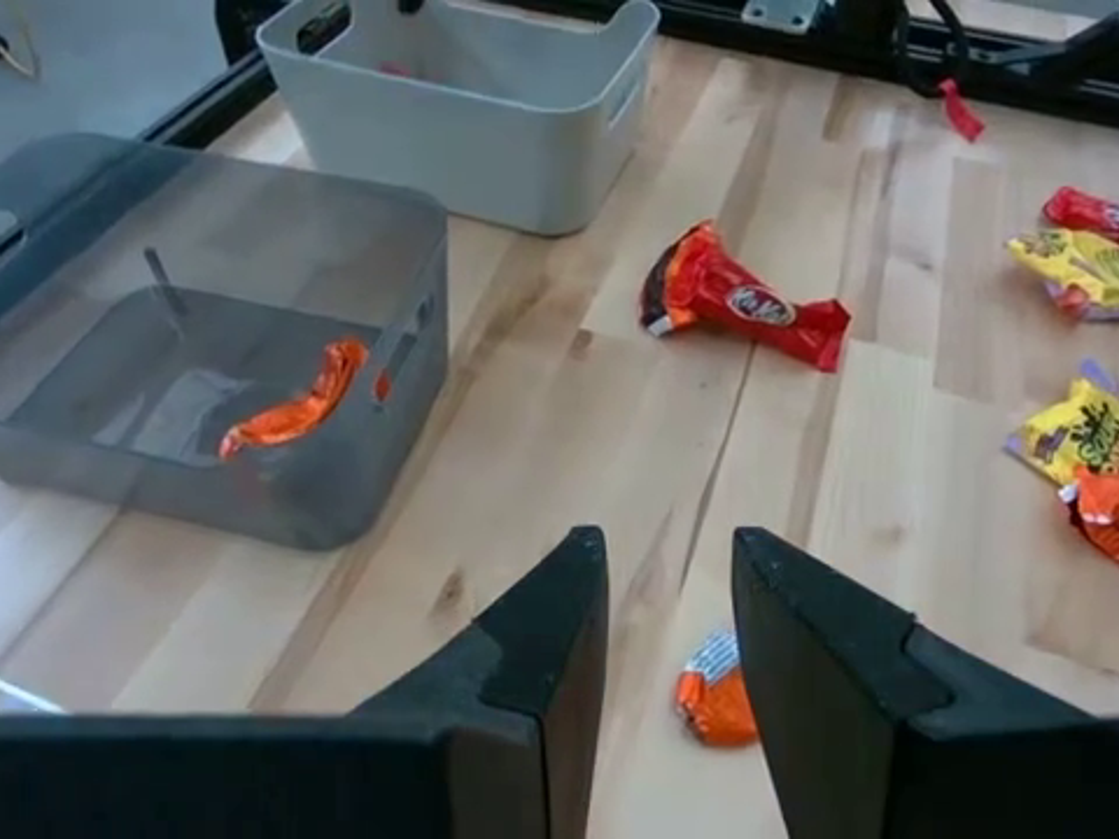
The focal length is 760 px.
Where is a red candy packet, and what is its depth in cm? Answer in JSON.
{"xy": [702, 290], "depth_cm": 37.0}
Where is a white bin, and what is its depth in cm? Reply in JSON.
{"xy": [469, 103], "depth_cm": 36.5}
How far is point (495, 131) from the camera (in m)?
0.373
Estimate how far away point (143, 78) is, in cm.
214.9
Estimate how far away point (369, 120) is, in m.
0.397
